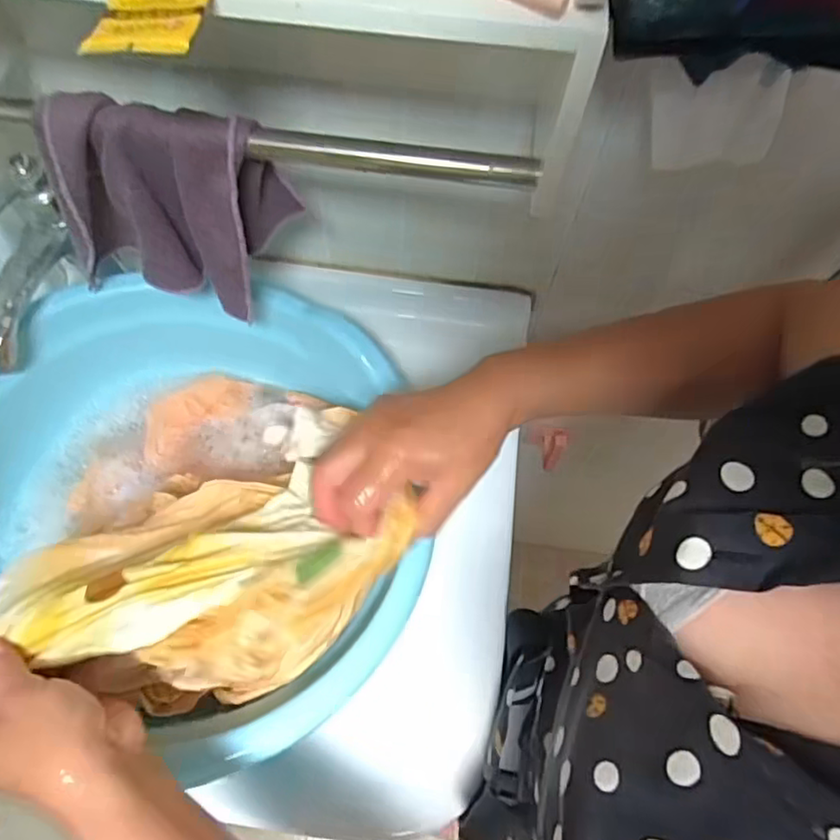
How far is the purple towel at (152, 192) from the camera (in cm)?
43.1
